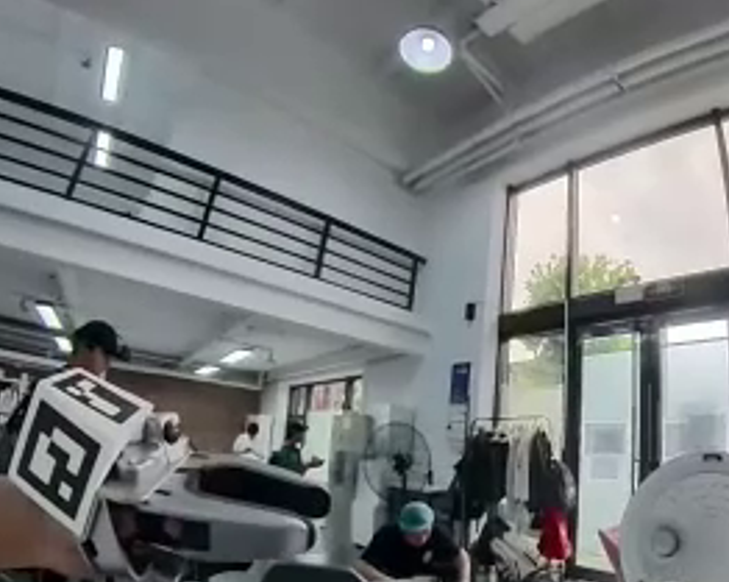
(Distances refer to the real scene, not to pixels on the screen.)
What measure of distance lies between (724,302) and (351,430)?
14.223 feet

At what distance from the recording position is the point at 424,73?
16.696 ft

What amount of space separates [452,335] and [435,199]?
6.930ft

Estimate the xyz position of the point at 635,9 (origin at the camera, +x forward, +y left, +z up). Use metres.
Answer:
(3.444, -2.427, 3.059)

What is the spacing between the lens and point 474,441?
365.3cm

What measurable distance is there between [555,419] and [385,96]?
4528mm

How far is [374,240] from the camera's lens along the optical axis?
207.62 inches

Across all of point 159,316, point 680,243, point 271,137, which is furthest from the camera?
point 159,316

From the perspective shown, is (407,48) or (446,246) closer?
(407,48)

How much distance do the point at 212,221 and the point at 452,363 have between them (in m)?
2.889

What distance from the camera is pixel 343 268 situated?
5.056 m

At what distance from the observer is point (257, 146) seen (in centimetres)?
490.0

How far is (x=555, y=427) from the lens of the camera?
137.78 inches

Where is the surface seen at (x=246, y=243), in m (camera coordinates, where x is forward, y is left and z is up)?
(4.629, 1.216, 0.491)

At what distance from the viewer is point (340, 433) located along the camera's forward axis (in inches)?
208.03

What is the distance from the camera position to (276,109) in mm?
5111

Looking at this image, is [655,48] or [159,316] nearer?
[655,48]

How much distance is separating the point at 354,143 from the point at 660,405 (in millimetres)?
4603

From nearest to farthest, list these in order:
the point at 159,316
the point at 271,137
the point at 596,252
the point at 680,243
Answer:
the point at 680,243, the point at 596,252, the point at 271,137, the point at 159,316

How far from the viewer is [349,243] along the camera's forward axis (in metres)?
5.086

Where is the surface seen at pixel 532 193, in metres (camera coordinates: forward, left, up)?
(4.883, -1.955, 1.251)

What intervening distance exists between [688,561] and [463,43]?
490.1cm
